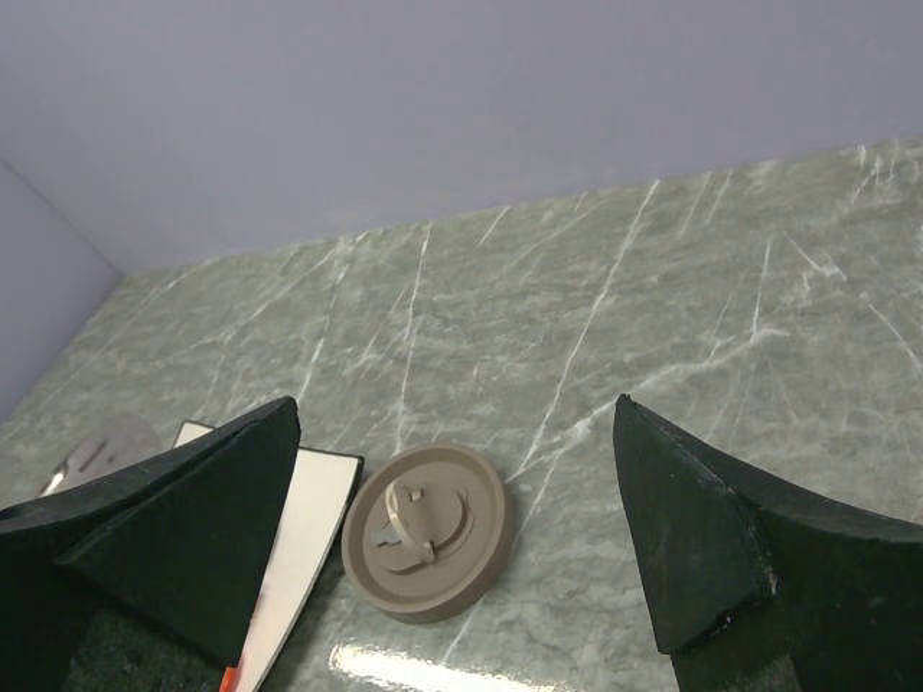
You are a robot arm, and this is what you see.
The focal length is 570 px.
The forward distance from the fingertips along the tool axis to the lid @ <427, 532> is 5.5cm.
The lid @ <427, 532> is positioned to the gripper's left.
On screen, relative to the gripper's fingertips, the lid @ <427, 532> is lower.
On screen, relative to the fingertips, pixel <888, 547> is lower.
